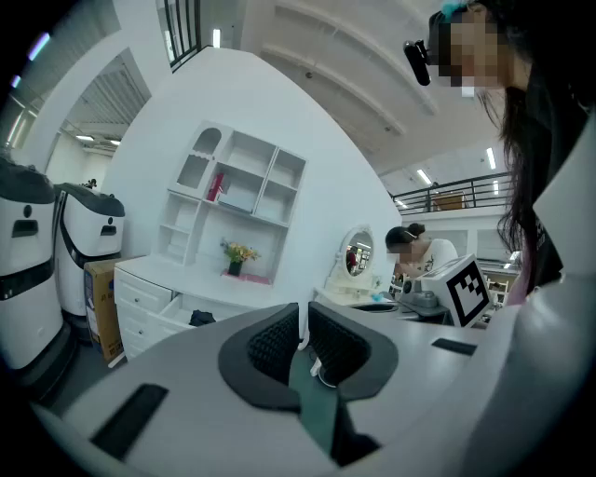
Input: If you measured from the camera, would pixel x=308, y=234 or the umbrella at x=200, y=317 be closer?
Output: umbrella at x=200, y=317
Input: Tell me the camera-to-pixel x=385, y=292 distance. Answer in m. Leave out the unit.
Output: 1.82
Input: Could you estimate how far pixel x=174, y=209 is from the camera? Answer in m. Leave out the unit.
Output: 0.92
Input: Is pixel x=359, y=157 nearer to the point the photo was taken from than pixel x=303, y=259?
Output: no
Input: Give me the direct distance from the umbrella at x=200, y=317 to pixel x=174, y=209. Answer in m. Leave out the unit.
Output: 0.93
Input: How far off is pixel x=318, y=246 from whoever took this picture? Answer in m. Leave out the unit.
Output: 1.50
